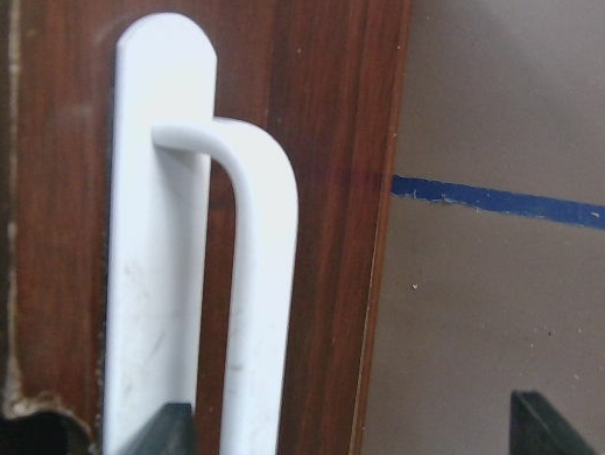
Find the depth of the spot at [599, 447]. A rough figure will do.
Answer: 23 cm
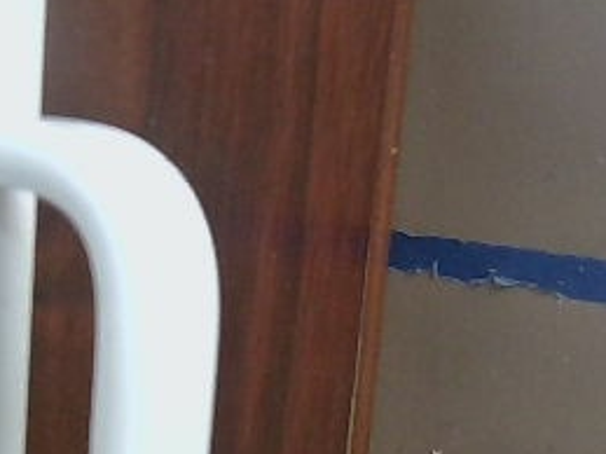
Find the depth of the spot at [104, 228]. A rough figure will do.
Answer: 11 cm
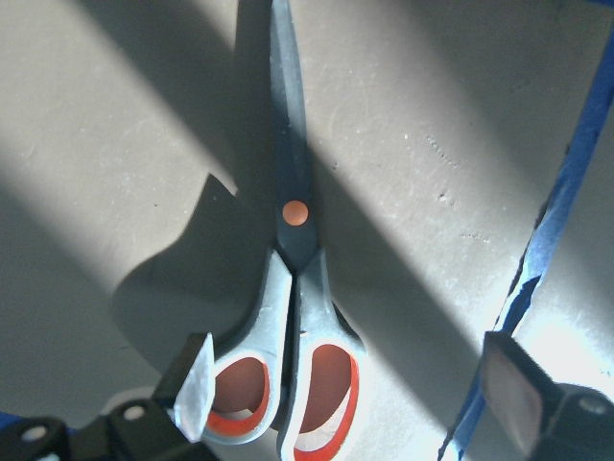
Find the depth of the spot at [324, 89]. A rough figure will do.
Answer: 17 cm
